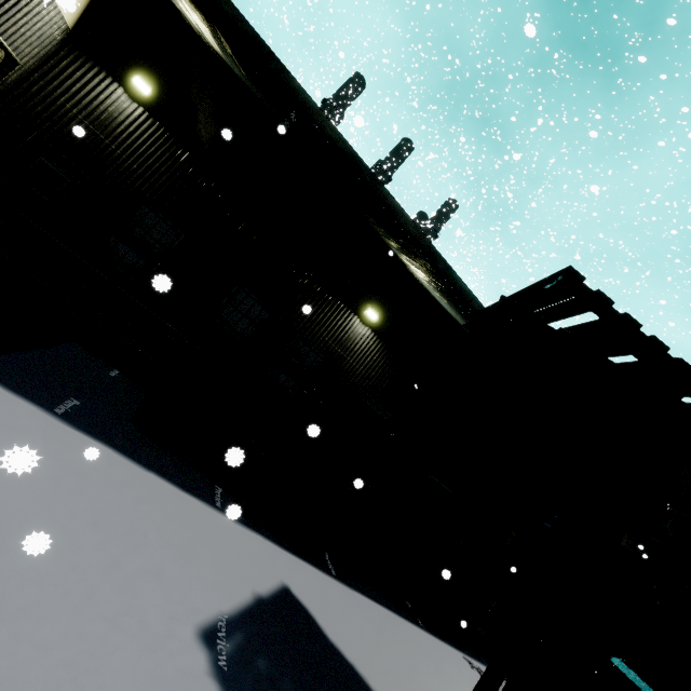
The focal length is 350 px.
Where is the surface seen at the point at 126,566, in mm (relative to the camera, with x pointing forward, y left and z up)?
(3168, 2005, -2025)

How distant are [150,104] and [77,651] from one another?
11.8m

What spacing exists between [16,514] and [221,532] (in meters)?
2.48

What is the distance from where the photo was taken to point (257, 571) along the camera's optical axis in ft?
15.1

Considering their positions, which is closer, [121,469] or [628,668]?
[628,668]

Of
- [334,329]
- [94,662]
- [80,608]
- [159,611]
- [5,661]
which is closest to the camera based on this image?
[5,661]

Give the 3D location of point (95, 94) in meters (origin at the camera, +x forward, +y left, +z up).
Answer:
(9.05, 6.55, 6.58)

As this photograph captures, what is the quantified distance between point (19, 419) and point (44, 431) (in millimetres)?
267

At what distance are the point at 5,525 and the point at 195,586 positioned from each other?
70.0 inches

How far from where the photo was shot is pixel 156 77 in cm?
948

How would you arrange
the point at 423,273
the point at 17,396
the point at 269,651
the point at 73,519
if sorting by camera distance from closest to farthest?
the point at 73,519 → the point at 269,651 → the point at 17,396 → the point at 423,273

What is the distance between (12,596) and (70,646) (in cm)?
52

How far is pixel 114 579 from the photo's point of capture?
9.71 ft

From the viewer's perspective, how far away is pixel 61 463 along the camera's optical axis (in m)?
3.72

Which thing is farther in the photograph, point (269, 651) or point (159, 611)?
point (269, 651)

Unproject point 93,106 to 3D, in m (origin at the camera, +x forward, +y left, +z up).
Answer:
(9.07, 6.62, 6.28)

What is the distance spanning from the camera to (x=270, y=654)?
3490mm

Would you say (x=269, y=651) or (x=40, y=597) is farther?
(x=269, y=651)

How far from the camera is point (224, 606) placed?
3.61m

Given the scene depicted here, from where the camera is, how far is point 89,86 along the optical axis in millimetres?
8992

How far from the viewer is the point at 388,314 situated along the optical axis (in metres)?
12.8

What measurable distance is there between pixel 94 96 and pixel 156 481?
1024 centimetres

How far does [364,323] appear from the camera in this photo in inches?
492
